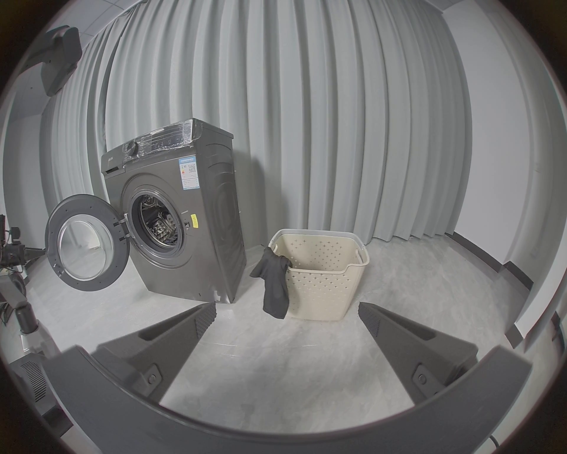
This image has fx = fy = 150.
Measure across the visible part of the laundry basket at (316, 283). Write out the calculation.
Physical size ≈ 42.0 cm
Endpoints: (314, 320), (320, 230)
Size in pixels = √((320 − 314)² + (320 − 230)²) = 90 px
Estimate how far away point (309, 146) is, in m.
0.954
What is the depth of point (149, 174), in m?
0.456
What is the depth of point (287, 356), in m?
0.495
